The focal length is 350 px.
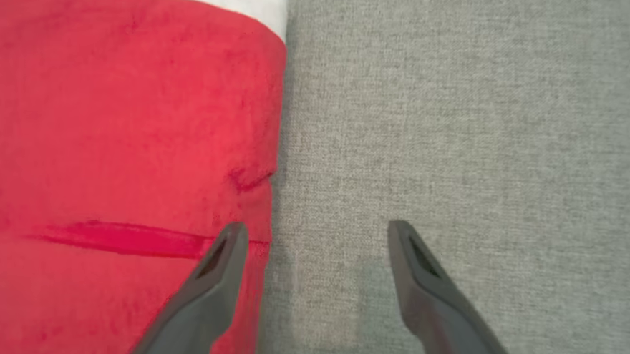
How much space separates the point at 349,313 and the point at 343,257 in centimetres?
2.1

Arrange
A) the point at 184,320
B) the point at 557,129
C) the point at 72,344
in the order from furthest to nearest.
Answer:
the point at 557,129 > the point at 72,344 > the point at 184,320

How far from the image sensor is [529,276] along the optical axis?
0.413 feet

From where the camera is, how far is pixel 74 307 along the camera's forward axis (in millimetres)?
110

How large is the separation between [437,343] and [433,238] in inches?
2.56

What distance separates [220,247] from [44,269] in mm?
71

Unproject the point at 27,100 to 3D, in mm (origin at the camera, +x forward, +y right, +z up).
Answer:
(121, -102, 27)

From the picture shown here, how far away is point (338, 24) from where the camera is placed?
15.8cm

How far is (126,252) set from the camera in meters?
0.112

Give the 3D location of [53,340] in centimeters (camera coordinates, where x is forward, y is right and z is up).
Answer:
(10.9, -8.7, -5.4)

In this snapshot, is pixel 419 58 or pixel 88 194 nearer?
pixel 88 194

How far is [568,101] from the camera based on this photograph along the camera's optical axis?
13.7 cm

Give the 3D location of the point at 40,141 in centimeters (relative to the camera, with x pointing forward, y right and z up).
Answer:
(11.9, -9.6, 1.3)

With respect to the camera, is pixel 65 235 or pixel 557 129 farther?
pixel 557 129

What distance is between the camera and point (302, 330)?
13.3 centimetres

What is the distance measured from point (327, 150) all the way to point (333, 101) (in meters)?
0.021

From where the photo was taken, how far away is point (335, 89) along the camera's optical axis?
0.494 ft

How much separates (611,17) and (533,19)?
0.030 meters

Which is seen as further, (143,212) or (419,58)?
(419,58)

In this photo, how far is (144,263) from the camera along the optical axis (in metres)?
0.112

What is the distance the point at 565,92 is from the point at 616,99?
1.9cm

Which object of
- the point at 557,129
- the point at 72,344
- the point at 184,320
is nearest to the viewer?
the point at 184,320

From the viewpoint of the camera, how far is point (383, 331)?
0.422 feet
